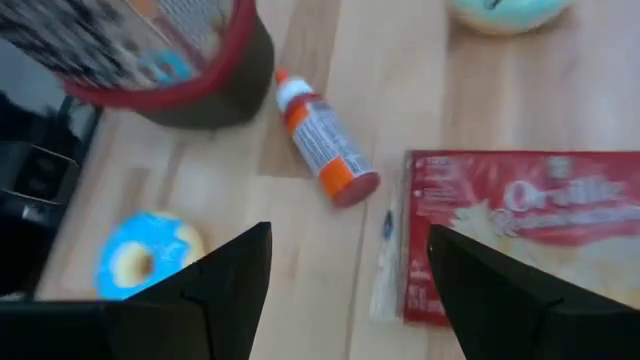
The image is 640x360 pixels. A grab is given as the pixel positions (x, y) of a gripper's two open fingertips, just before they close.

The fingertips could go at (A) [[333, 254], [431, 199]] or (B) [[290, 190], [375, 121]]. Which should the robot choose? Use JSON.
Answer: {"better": "B", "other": "misses"}

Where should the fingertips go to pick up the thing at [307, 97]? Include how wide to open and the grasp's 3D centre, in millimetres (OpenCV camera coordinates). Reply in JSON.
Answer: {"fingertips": [[275, 164], [365, 107]], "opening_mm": 78, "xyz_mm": [0, -33, 238]}

